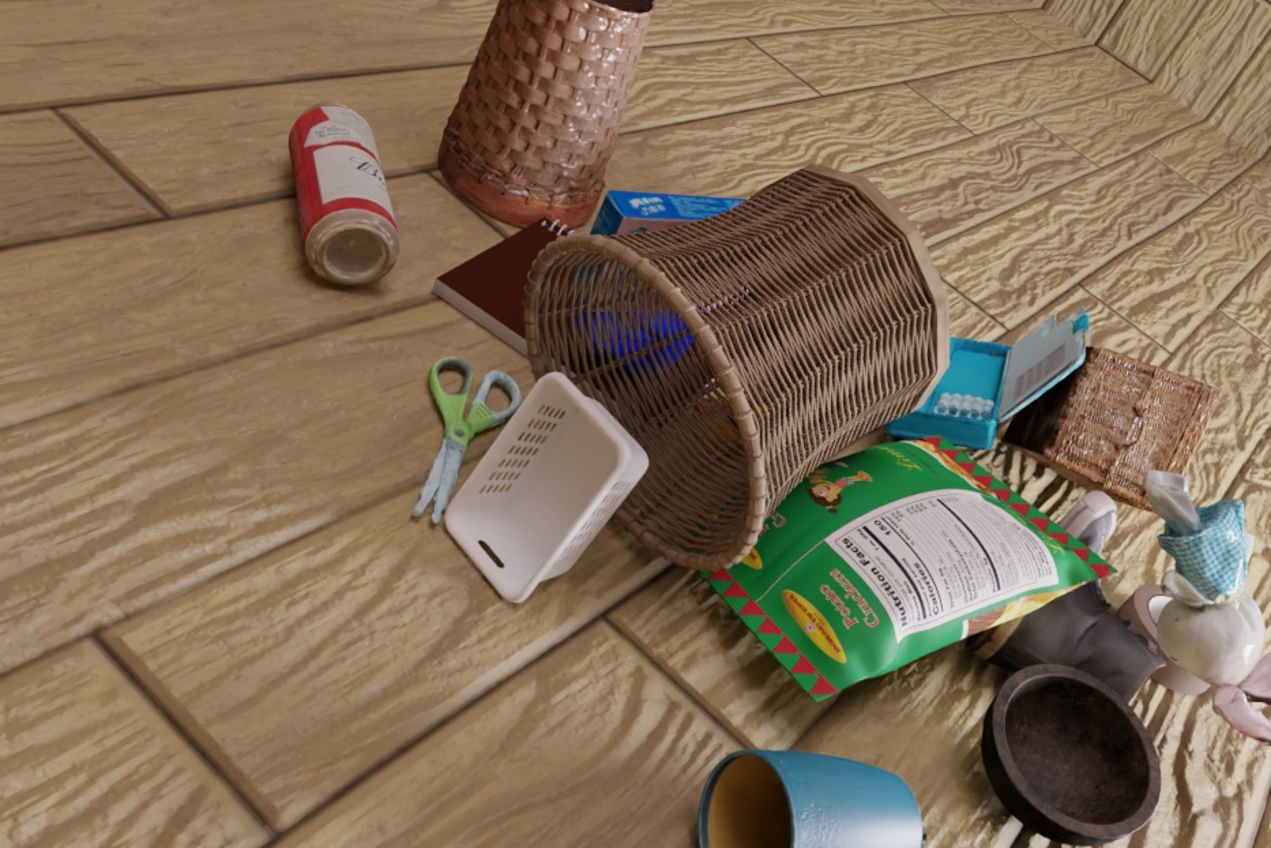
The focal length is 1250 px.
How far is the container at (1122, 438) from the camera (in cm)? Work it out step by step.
Opposite edges: (1044, 393), (1185, 467)
True size parallel to the image plane ≈ 14.1 cm
Apparent size = √((1185 − 1044)² + (467 − 393)²) = 159 px
Depth = focal length × true size ÷ apparent size = 1250 × 14.1 ÷ 159 = 110.8 cm
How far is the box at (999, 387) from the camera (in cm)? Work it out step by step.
Opposite edges: (887, 432), (1085, 309)
True size parallel to the image plane ≈ 20.8 cm
Apparent size = √((1085 − 887)² + (432 − 309)²) = 233 px
Depth = focal length × true size ÷ apparent size = 1250 × 20.8 ÷ 233 = 111.6 cm
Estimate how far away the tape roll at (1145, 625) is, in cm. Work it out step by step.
Opposite edges: (1137, 588), (1194, 696)
True size parallel to the image plane ≈ 10.1 cm
Apparent size = √((1194 − 1137)² + (696 − 588)²) = 122 px
Depth = focal length × true size ÷ apparent size = 1250 × 10.1 ÷ 122 = 103.5 cm
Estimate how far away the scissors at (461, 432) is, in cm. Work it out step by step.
Opposite edges: (509, 375), (413, 516)
True size parallel to the image plane ≈ 11.6 cm
Apparent size = √((509 − 413)² + (516 − 375)²) = 171 px
Depth = focal length × true size ÷ apparent size = 1250 × 11.6 ÷ 171 = 84.8 cm
